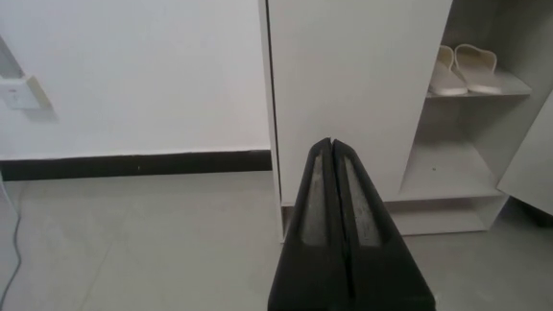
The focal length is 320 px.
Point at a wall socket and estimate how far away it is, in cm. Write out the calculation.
Pixel: (22, 93)
Edges: (23, 77), (26, 108)
Size in pixels = sqrt((26 - 23)^2 + (108 - 77)^2) = 31 px
Actual size: about 8.1 cm
Distance = focal length * actual size / size in pixels = 320 * 8.1 / 31 = 83.6 cm
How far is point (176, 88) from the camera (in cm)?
83.8
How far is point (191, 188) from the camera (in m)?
0.958
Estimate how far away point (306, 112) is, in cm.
55.3
